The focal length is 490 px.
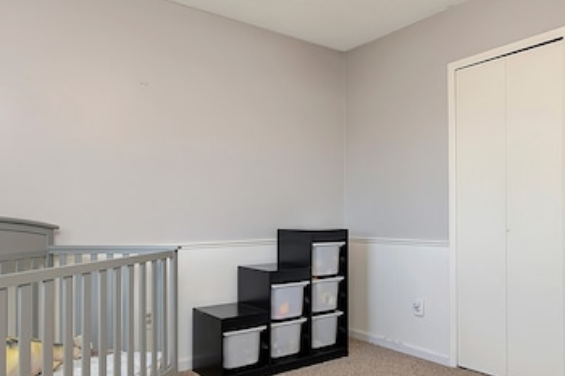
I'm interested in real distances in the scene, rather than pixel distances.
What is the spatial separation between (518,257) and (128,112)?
2470 mm

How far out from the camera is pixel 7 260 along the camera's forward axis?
2.55 meters

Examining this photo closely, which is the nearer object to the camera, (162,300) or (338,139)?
(162,300)

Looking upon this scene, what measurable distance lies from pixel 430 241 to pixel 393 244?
0.37 m

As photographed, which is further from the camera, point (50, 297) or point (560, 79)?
point (560, 79)

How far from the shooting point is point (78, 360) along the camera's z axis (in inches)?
91.1

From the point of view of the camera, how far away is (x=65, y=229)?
2.90m

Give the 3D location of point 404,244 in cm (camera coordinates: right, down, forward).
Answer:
(89, 41, 348)

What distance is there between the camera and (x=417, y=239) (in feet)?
11.1

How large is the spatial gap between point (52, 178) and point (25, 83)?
52 centimetres

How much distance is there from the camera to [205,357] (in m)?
3.05

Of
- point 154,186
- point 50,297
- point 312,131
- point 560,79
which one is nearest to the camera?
point 50,297

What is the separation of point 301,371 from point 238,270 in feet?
2.67

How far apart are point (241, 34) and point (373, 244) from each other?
72.3 inches

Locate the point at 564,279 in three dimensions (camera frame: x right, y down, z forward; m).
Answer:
(1.50, 0.49, 2.44)

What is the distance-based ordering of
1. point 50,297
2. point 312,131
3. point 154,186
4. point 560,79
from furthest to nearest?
point 312,131 → point 154,186 → point 560,79 → point 50,297

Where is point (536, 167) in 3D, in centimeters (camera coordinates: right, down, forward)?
(143, -12, 260)

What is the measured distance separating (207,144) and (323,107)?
1.08 m

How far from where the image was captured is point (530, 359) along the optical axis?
2603 millimetres

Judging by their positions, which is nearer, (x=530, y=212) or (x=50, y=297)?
(x=50, y=297)

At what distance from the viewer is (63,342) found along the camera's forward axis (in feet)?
6.07

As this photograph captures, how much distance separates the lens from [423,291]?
3.30 meters

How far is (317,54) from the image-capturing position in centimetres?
395
